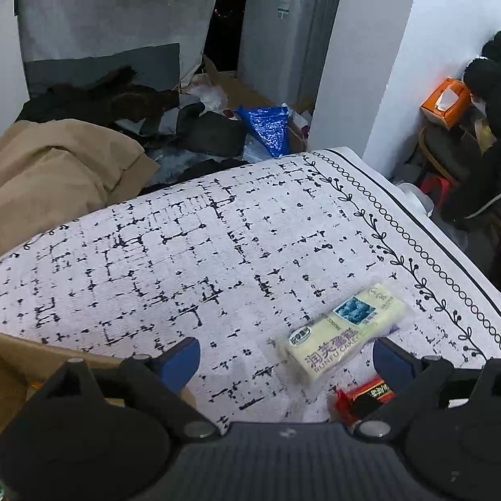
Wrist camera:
[INFO] distance camera to the orange tissue box: 643 mm.
[INFO] depth of the red packet at pixel 366,397: 212 mm.
[INFO] the cream-yellow cake packet at pixel 344,330 span across: 40 mm.
[INFO] proximity winner the cream-yellow cake packet at pixel 344,330 vs the black-and-white patterned cloth: The cream-yellow cake packet.
